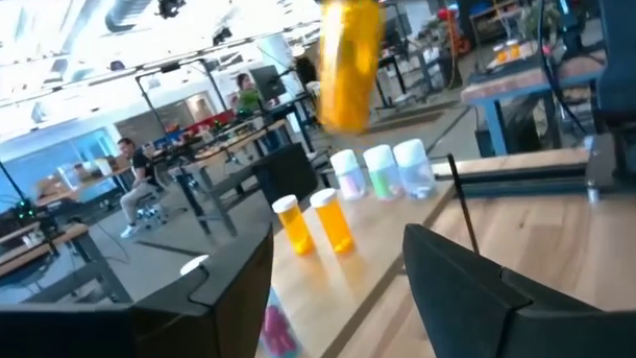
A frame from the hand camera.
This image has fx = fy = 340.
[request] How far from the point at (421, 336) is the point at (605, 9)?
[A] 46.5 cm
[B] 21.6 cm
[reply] A
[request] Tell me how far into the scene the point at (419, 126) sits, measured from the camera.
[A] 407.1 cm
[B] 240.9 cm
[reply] A
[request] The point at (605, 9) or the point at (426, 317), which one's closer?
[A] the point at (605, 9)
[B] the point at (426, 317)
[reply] B
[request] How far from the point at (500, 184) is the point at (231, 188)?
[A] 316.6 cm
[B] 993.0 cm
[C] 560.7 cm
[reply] A
